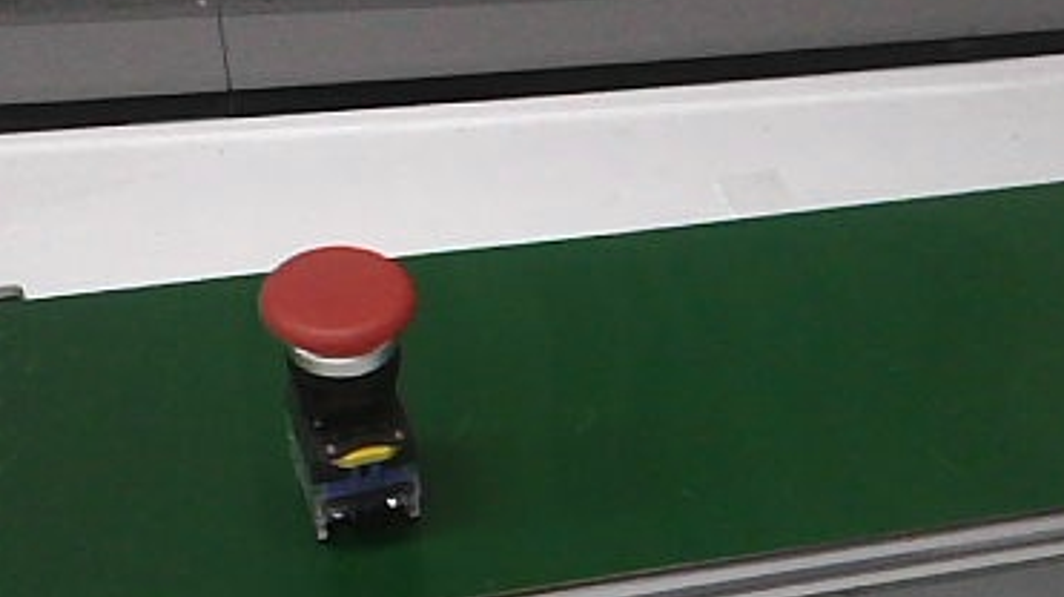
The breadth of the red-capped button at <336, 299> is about 38 mm.
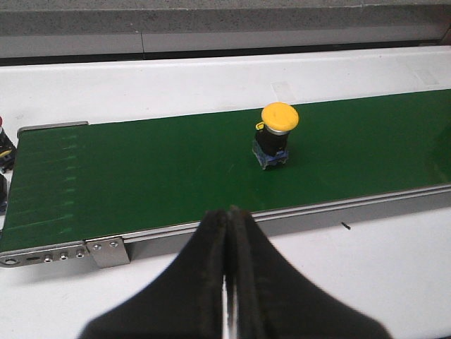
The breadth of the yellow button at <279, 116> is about 37 mm.
